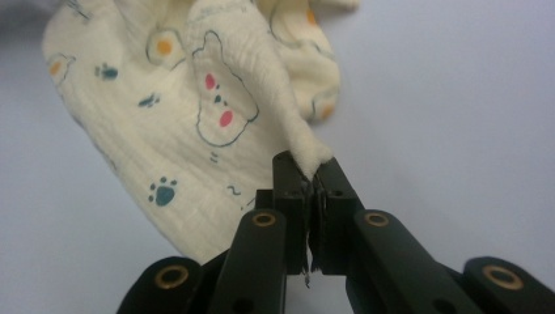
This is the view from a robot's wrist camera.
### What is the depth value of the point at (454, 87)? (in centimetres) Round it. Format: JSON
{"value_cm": 17}

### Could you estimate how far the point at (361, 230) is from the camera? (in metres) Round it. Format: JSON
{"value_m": 0.07}

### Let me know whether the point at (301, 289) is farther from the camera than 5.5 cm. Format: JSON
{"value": true}

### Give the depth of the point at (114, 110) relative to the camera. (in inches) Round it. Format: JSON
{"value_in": 7}

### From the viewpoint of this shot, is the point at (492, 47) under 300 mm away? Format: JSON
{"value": true}

